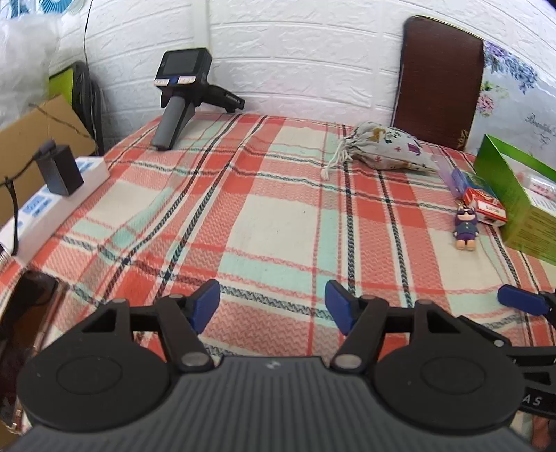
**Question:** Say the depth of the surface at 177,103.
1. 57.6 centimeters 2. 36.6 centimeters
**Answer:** 2.

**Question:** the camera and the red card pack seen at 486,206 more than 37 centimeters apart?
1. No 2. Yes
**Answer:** 1.

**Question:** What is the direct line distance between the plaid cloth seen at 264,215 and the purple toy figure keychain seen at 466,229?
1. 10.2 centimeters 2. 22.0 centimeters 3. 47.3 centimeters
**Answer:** 2.

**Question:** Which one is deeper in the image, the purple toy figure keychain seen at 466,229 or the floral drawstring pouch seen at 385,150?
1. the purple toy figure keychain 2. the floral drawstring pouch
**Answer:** 2.

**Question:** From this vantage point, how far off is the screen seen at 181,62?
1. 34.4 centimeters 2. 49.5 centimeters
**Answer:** 1.

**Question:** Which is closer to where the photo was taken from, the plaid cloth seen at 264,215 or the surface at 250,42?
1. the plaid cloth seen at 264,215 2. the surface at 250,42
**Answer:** 1.

